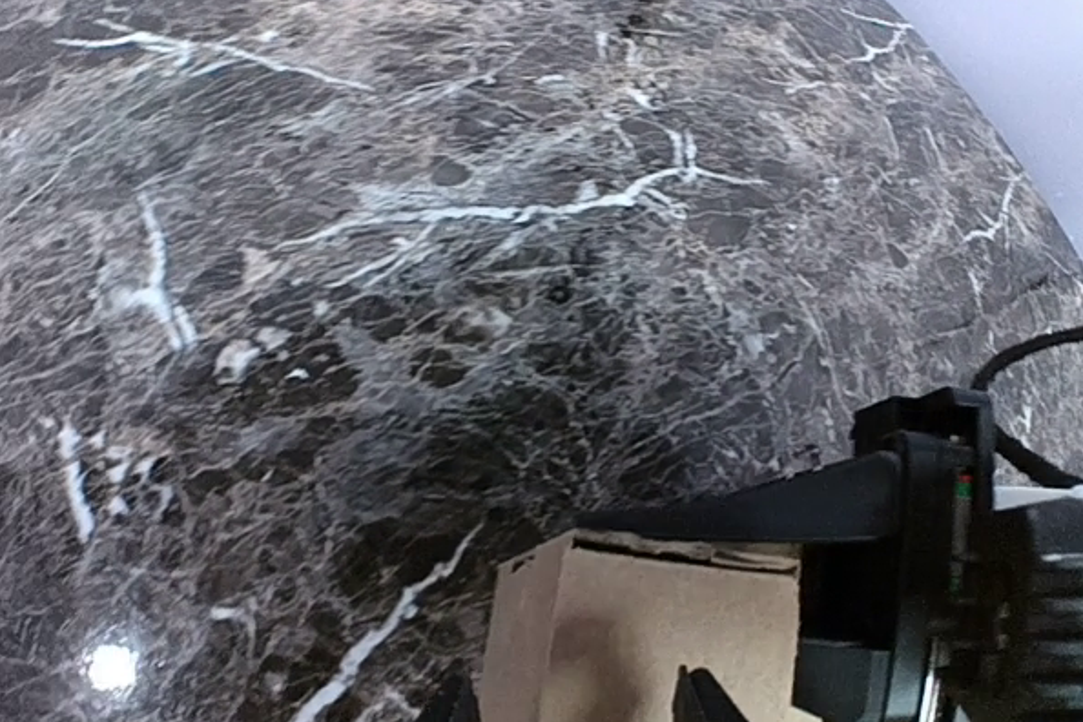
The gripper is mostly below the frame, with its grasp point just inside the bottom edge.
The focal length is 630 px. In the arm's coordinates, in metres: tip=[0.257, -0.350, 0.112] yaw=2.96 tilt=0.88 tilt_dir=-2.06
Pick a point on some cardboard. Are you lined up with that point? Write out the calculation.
Cardboard: pixel (598, 617)
Spot straight below the gripper: (561, 695)
Error right in the image ≈ 0.007 m
Error up in the image ≈ 0.013 m
Image right, in the arm's axes = (cos(yaw), sin(yaw)) = (cos(2.96), sin(2.96)) = (-0.984, 0.181)
Image up, in the arm's axes = (-sin(yaw), cos(yaw)) = (-0.181, -0.984)
Move = error right × image right + error up × image up = 0.007 × (-0.984, 0.181) + 0.013 × (-0.181, -0.984) = (-0.009, -0.012) m
Target = tip + move = (0.257, -0.350) + (-0.009, -0.012) = (0.248, -0.362) m
Length of the move = √((-0.009)² + (-0.012)²) = 0.015 m
Lined up (within 0.02 m)? 0.015 < 0.02, so yes
